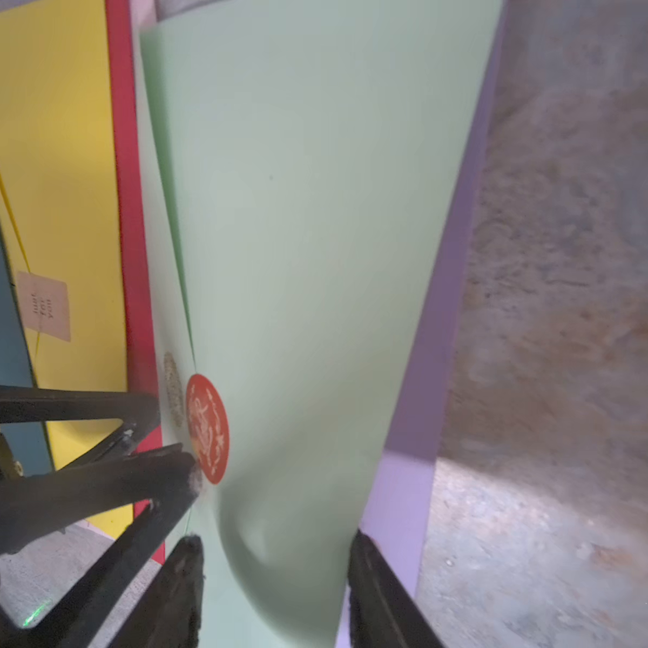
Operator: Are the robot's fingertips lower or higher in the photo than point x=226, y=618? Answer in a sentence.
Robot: The robot's fingertips are higher in the photo.
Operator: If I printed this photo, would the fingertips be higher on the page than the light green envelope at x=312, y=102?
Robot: No.
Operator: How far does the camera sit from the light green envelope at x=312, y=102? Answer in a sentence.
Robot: The z-distance from the camera to the light green envelope at x=312, y=102 is 91 millimetres.
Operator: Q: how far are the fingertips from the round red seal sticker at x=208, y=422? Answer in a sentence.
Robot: Measured at the fingertips, my distance to the round red seal sticker at x=208, y=422 is 52 millimetres.
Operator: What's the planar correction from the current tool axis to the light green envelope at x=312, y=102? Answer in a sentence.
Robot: The horizontal and vertical correction to target the light green envelope at x=312, y=102 is 9 millimetres right and 98 millimetres up.
